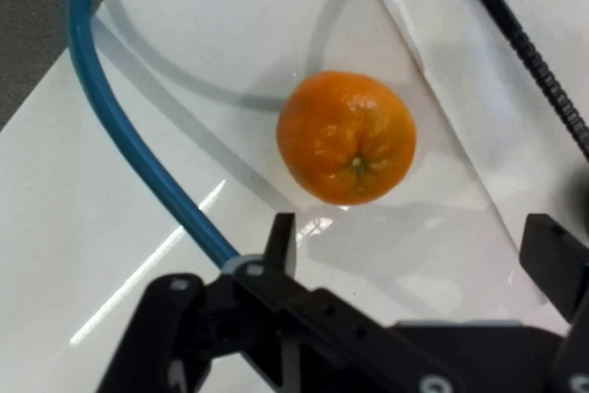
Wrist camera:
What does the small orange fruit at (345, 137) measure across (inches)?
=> About 2.2 in.
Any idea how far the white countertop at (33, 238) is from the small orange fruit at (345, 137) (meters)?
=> About 0.157 m.
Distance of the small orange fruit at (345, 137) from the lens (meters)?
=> About 0.154 m.
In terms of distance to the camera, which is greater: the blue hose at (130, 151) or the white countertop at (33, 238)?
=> The white countertop.
